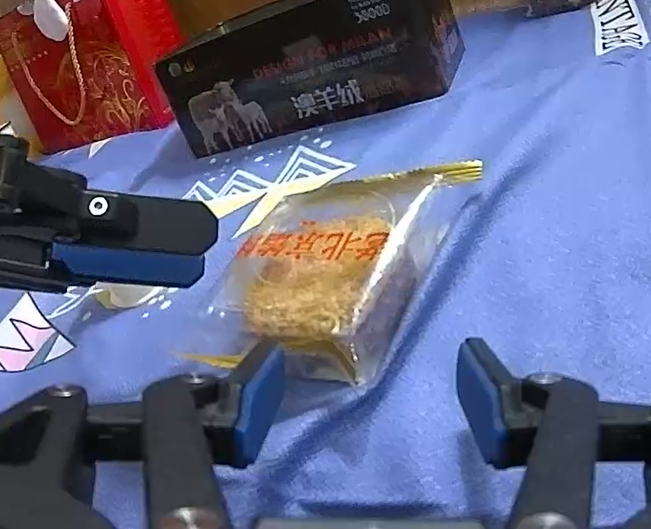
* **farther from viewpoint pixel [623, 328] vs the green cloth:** not in this picture
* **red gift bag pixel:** [86, 55]
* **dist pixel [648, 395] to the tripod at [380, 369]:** tripod not found
